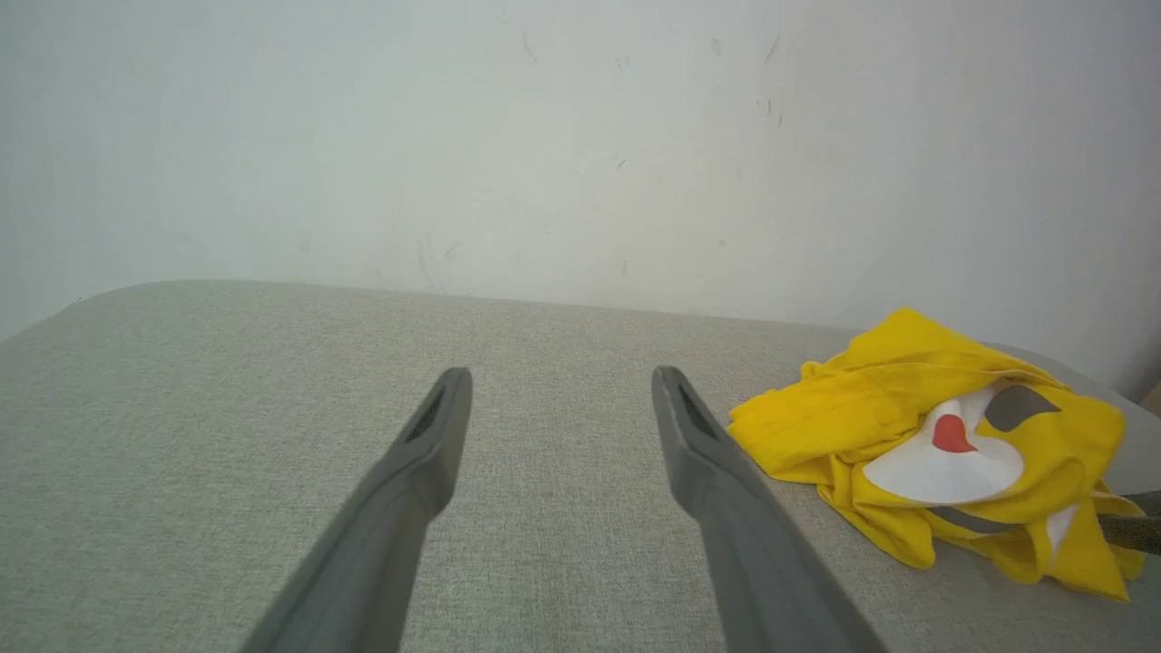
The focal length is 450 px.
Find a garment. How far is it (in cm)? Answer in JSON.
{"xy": [953, 450], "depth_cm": 19.0}
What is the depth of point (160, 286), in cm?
39.3
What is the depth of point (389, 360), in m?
0.312
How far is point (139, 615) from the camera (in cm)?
15.8
